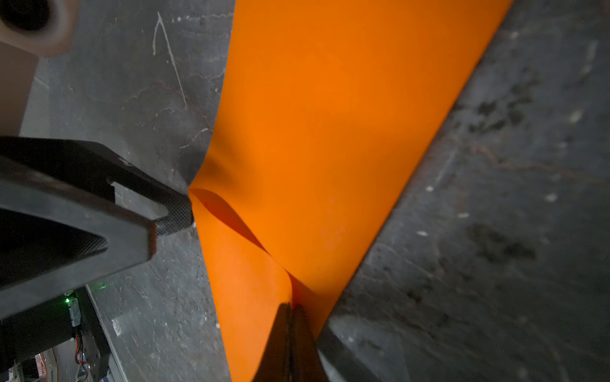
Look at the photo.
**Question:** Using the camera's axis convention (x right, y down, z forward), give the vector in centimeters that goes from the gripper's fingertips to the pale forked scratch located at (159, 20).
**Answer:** (-8.7, -15.7, 4.8)

